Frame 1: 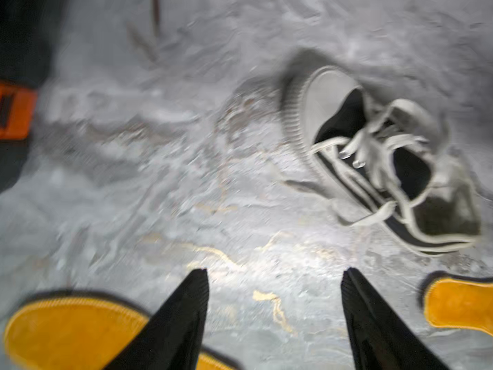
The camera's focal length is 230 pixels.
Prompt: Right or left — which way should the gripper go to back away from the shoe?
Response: left

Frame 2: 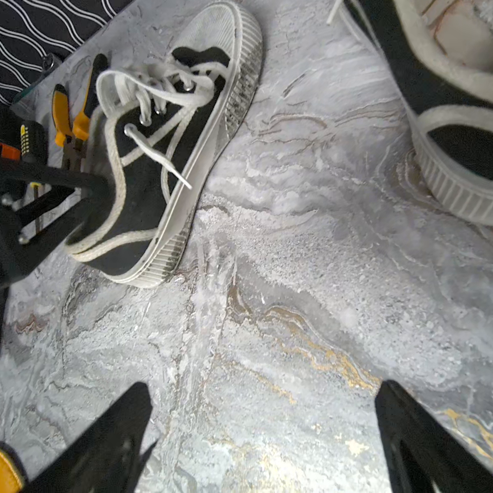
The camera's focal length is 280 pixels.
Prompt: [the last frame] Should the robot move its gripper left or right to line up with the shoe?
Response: left

